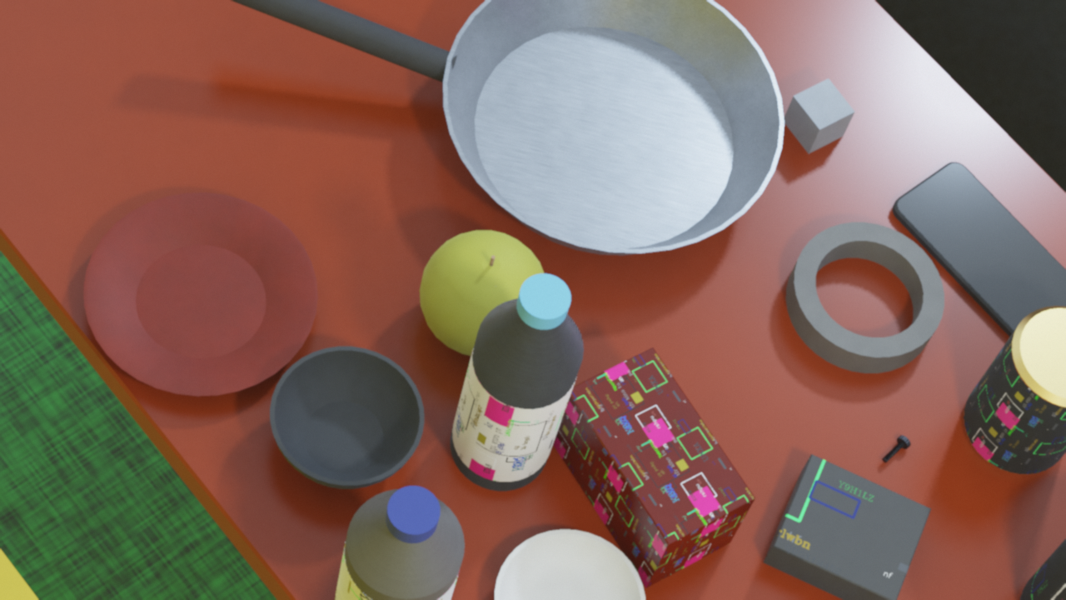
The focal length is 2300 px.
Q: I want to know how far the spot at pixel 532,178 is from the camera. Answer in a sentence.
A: Seen from the camera, the spot at pixel 532,178 lies at a depth of 1.60 m.
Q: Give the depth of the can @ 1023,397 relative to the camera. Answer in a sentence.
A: Relative to the camera, the can @ 1023,397 sits at a depth of 1.47 m.
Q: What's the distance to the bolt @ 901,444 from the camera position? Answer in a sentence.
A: The bolt @ 901,444 sits 1.54 m from the camera.
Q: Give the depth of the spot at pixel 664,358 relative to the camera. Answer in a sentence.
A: The range from the camera to the spot at pixel 664,358 is 1.55 m.
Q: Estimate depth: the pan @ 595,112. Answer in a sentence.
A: The pan @ 595,112 appears at a camera distance of 1.63 m.
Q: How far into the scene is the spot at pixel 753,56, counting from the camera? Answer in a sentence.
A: From the viewpoint of this photo, the spot at pixel 753,56 is 1.63 m away.
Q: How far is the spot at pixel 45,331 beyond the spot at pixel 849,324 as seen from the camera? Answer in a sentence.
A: The camera's distance to the spot at pixel 45,331 is greater than its distance to the spot at pixel 849,324 by 0.93 m.
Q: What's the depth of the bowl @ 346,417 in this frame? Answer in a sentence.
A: As far as I can tell, the bowl @ 346,417 is 1.49 m from the camera.
